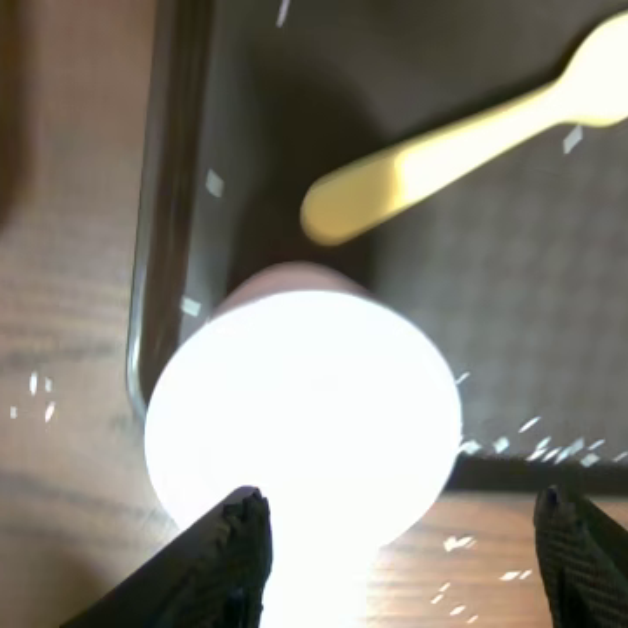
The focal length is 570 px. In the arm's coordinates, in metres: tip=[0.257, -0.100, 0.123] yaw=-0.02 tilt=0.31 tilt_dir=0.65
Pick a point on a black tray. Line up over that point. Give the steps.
Black tray: pixel (552, 264)
Going straight down, the gripper lands at: (346, 398)
Gap right in the image ≈ 0.100 m
Gap up in the image ≈ 0.017 m
Image right, in the arm's axes = (cos(yaw), sin(yaw)) = (cos(-0.02), sin(-0.02)) = (1.000, -0.020)
Image up, in the arm's axes = (-sin(yaw), cos(yaw)) = (0.020, 1.000)
Move = gap right * image right + gap up * image up = 0.100 * (1.000, -0.020) + 0.017 * (0.020, 1.000) = (0.100, 0.015) m
Goal = tip + move = (0.257, -0.100) + (0.100, 0.015) = (0.357, -0.085) m
Distance to move = sqrt(0.100^2 + 0.015^2) = 0.101 m
Lined up to begin with (within 0.02 m)? 0.101 >= 0.02, so no
